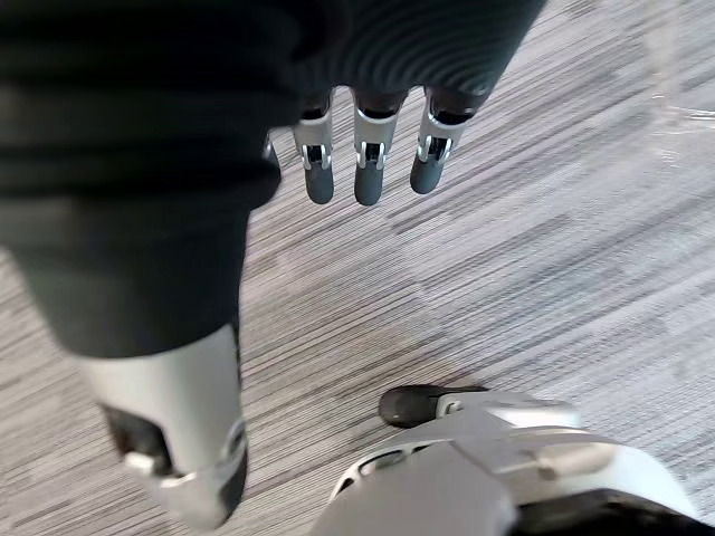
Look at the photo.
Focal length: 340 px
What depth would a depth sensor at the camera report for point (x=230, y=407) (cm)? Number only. 8.1
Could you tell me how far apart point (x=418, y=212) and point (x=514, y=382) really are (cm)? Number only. 30.7
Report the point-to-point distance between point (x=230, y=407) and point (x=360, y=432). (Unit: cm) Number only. 50.7
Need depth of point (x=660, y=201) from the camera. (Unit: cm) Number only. 50.5
